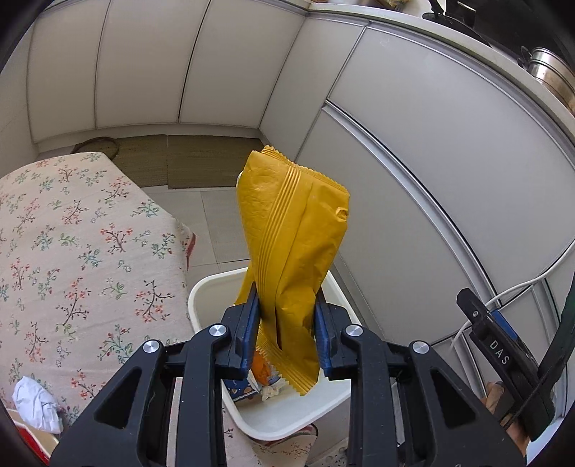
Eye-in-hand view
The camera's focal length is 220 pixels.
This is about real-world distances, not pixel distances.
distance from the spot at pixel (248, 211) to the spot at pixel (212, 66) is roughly 915 millimeters
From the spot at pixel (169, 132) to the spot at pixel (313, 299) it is 1051 millimeters.
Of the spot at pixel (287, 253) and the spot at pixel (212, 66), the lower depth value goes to the spot at pixel (287, 253).
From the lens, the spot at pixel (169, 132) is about 839 millimeters away.
